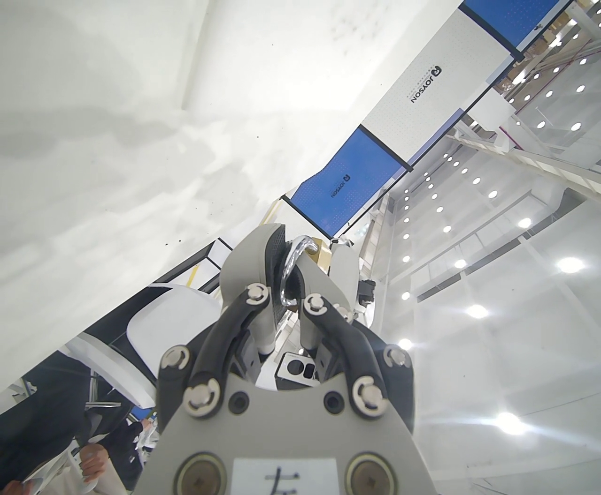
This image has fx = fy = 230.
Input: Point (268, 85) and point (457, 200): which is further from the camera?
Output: Point (457, 200).
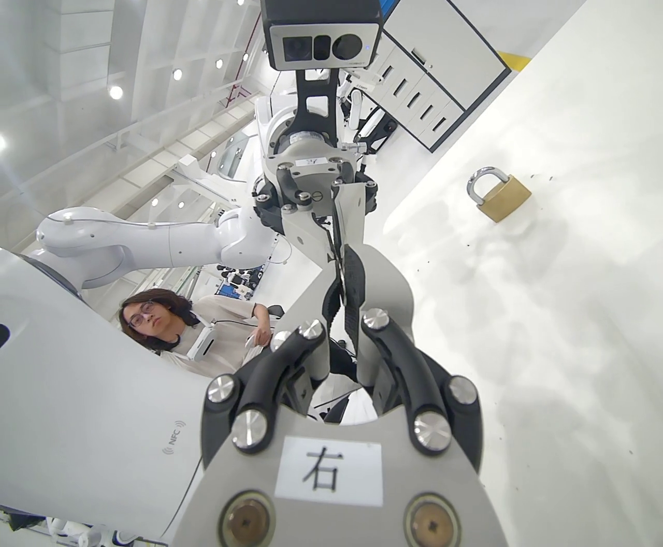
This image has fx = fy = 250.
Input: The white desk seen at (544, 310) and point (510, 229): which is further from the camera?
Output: Point (510, 229).
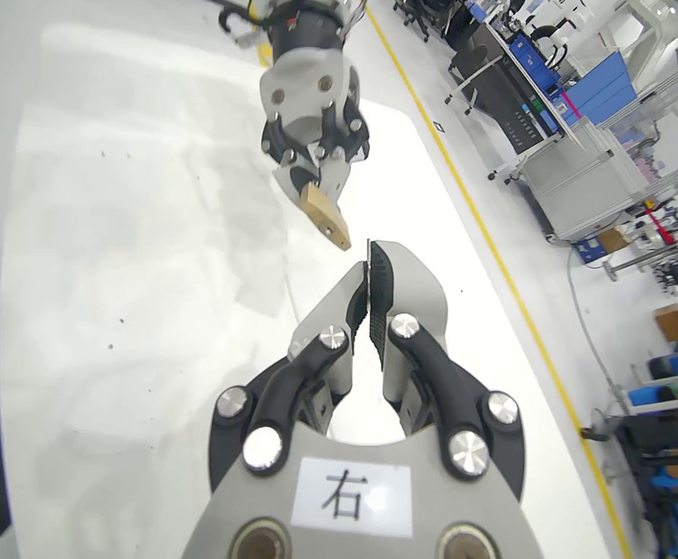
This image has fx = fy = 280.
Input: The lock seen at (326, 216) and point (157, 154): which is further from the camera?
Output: Point (157, 154).
